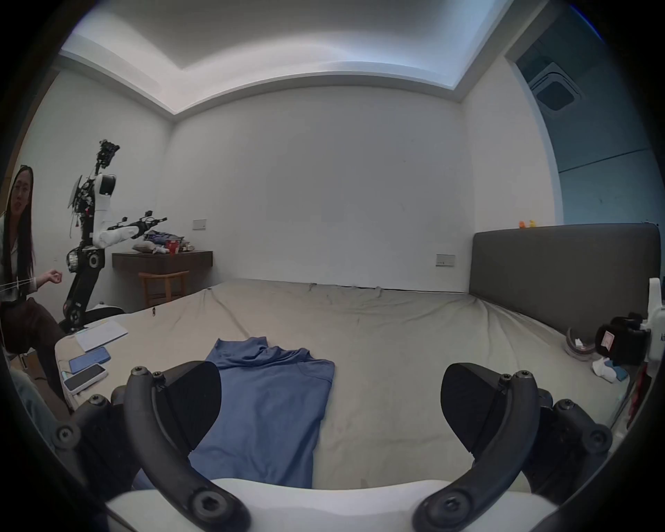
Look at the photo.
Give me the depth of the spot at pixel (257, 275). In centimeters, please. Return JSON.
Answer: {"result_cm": 157}
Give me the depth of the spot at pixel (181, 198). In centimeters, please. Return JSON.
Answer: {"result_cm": 156}
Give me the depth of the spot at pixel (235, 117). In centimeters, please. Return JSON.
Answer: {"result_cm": 145}
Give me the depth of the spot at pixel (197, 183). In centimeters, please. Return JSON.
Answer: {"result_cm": 153}
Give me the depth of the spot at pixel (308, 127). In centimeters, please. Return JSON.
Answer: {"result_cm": 142}
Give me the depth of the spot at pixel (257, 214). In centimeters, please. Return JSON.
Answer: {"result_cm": 152}
